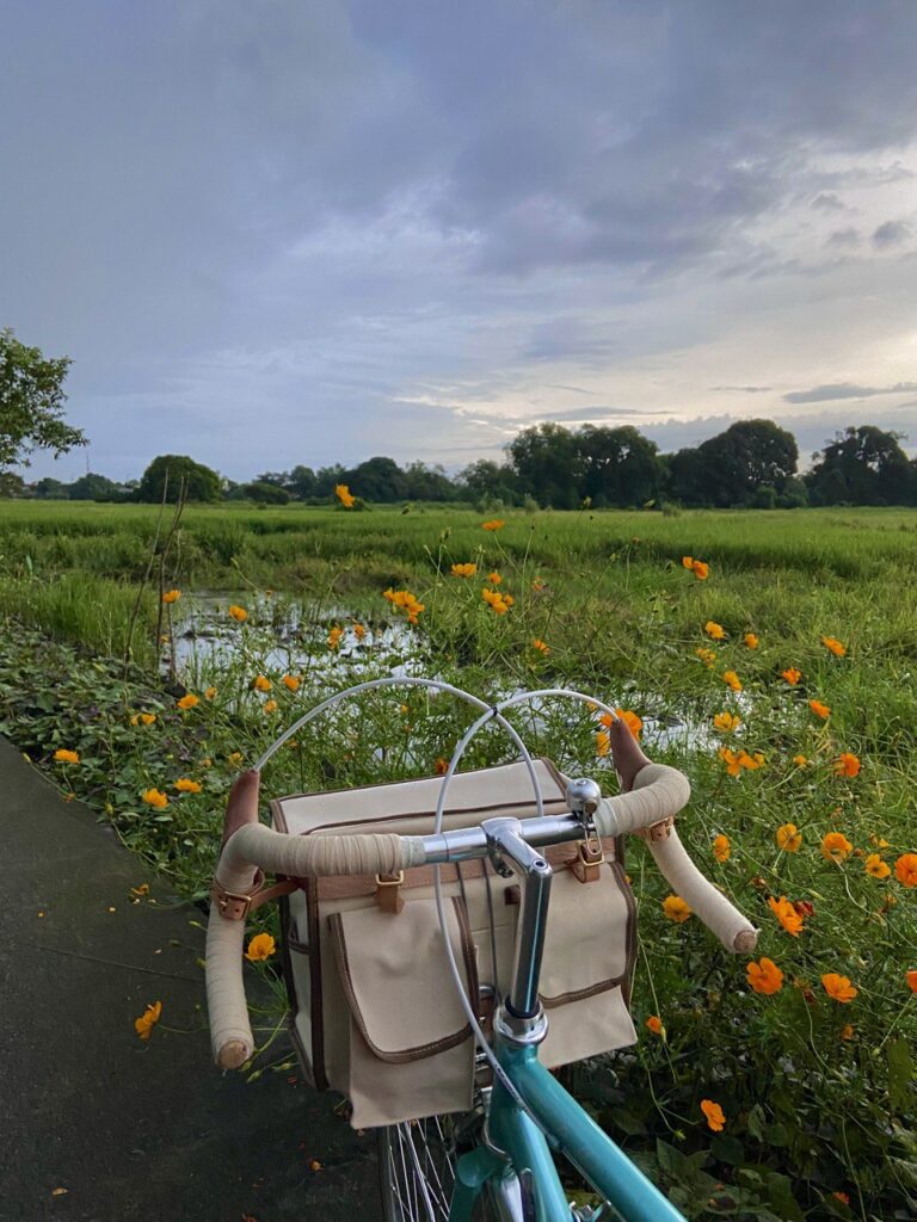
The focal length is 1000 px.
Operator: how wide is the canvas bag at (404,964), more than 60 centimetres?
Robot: no
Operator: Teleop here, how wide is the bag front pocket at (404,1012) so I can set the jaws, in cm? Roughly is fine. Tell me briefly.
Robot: 11 centimetres or so.
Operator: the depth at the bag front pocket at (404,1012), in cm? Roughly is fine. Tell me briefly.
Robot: Depth: 90 centimetres.
